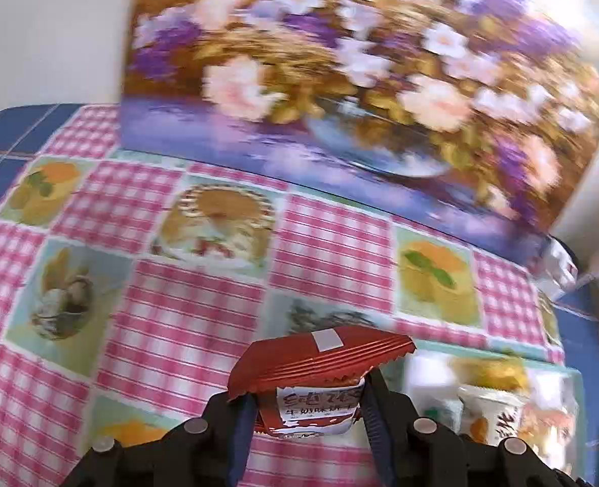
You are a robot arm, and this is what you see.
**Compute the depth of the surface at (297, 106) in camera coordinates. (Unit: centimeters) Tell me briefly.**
Depth: 30.7 cm.

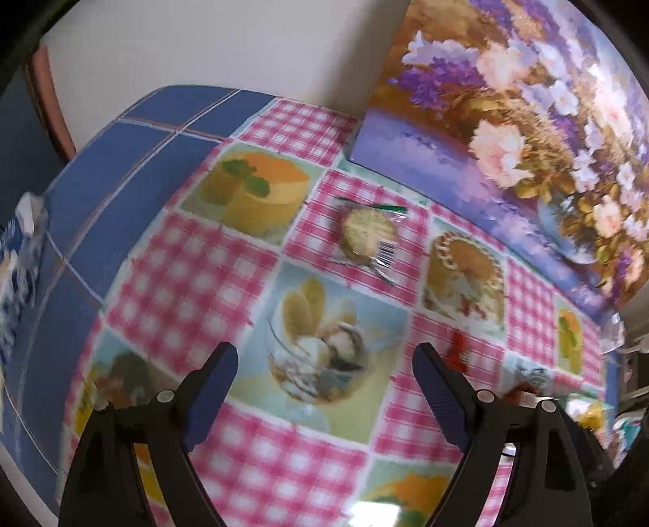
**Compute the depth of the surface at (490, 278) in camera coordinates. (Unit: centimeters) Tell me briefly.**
Depth: 23.8 cm.

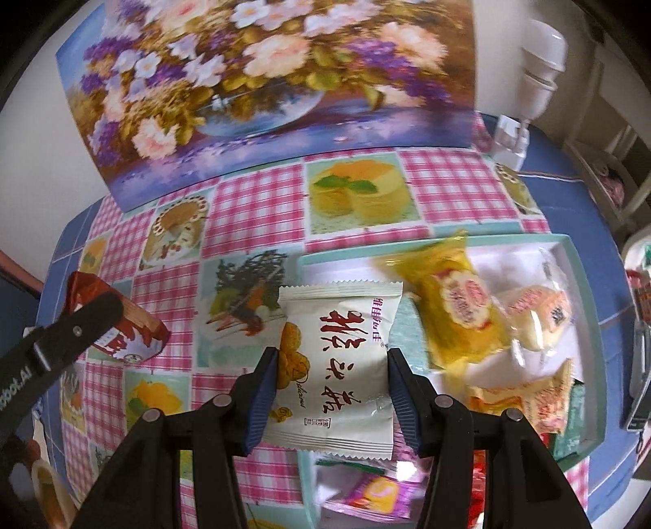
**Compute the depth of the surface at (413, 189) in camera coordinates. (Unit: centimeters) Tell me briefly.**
Depth: 25.4 cm.

